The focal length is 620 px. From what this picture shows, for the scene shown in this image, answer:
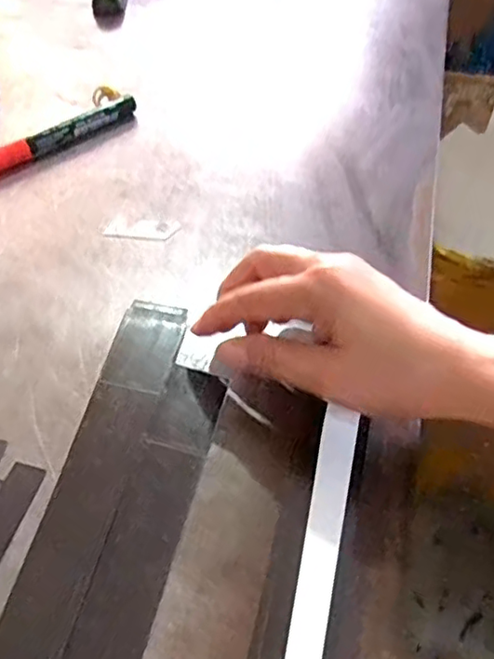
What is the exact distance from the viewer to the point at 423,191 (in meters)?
0.464

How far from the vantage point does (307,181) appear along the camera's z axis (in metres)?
0.465

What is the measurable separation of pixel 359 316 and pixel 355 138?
286mm

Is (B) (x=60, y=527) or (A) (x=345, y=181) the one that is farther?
(A) (x=345, y=181)

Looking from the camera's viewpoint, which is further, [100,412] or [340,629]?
[100,412]

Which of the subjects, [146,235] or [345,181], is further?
[345,181]

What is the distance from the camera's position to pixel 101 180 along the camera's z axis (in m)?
0.447

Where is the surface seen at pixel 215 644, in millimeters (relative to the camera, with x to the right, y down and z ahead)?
(-13, 127, 244)

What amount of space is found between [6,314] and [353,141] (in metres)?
0.305

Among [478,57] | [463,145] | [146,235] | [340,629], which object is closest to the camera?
[340,629]

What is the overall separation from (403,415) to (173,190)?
0.814 feet

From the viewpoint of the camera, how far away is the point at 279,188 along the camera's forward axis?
0.456 metres

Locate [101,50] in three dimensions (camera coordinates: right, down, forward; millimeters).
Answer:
(-139, -265, 603)

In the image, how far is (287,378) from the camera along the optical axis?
0.944 feet

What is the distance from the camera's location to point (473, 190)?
1203 mm

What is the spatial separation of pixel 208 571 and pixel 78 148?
33.5 cm

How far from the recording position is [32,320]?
354mm

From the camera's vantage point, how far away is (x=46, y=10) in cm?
65.2

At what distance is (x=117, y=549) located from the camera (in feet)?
0.870

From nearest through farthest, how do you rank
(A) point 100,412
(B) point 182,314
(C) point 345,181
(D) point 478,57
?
1. (A) point 100,412
2. (B) point 182,314
3. (C) point 345,181
4. (D) point 478,57

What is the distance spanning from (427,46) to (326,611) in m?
0.554

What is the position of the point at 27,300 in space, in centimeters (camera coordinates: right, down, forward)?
(-13.0, -1.7, 36.4)

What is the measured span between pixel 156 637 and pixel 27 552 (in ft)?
0.224
